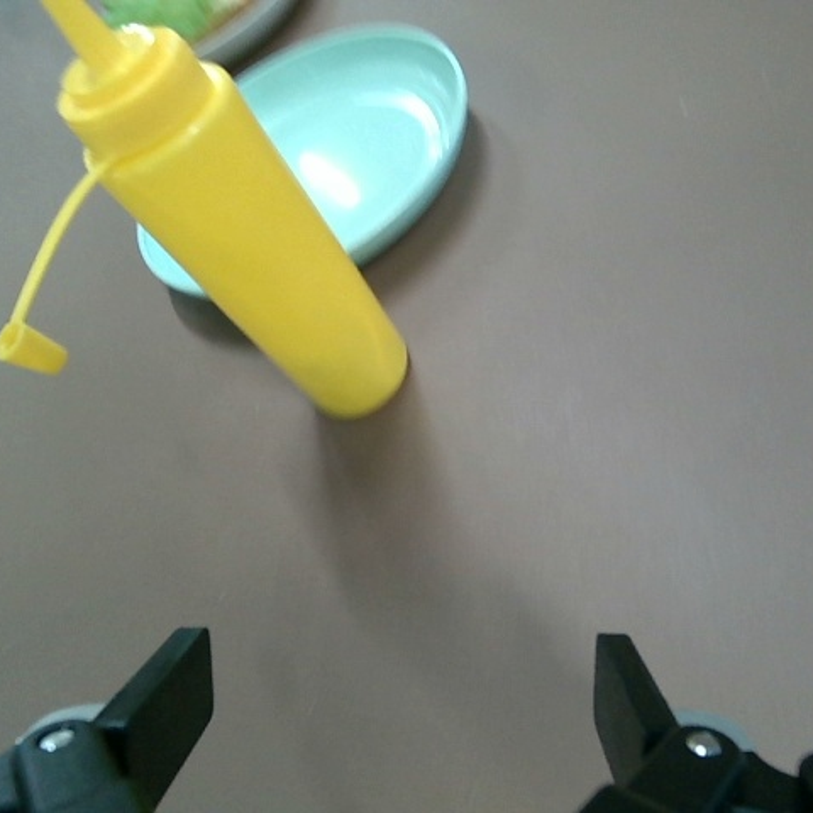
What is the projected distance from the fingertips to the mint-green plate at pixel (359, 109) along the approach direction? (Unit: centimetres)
24.8
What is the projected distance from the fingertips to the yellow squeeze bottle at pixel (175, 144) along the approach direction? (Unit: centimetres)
1.8
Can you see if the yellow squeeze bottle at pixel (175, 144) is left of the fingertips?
Yes.
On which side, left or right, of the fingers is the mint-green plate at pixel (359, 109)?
left
